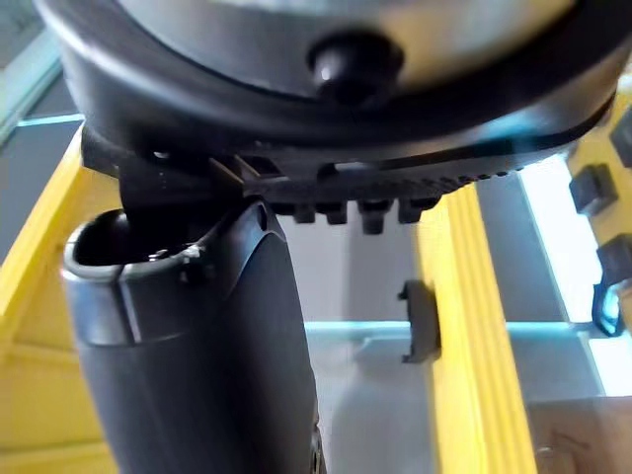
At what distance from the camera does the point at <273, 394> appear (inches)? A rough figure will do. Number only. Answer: 3
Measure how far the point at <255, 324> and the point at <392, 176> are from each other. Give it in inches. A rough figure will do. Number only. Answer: 2
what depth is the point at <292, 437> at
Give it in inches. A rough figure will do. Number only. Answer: 3
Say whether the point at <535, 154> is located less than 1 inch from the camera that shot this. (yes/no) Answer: No
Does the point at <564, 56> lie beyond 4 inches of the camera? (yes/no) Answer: No
